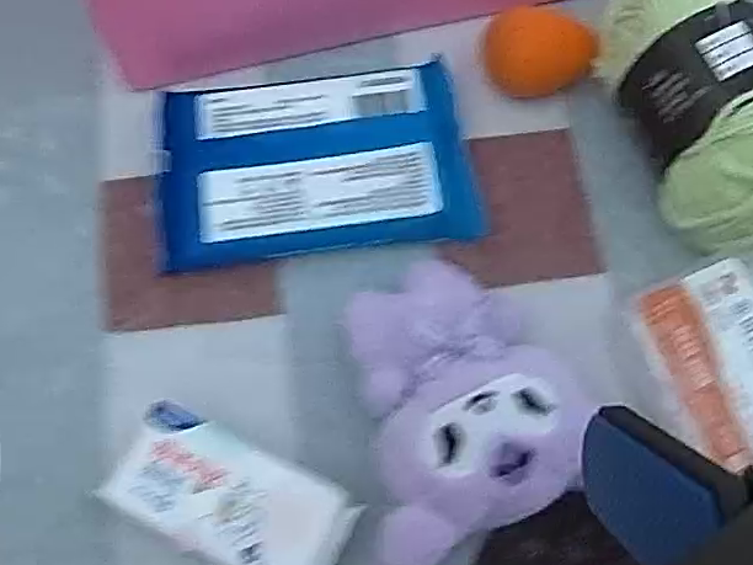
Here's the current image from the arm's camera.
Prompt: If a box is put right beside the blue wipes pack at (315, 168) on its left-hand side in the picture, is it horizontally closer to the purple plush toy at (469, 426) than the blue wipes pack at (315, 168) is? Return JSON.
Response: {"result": "no"}

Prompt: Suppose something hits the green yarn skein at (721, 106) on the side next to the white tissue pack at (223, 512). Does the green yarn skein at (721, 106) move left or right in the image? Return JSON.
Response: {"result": "right"}

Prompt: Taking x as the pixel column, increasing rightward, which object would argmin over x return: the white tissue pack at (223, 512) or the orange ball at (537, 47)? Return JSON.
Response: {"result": "the white tissue pack"}

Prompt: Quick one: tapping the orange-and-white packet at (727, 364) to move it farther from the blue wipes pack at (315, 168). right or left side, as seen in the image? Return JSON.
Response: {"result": "left"}

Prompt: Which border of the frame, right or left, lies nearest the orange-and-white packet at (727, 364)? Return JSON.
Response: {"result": "right"}

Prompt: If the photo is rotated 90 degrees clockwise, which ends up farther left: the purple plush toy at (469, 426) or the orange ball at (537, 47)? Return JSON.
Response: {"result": "the purple plush toy"}

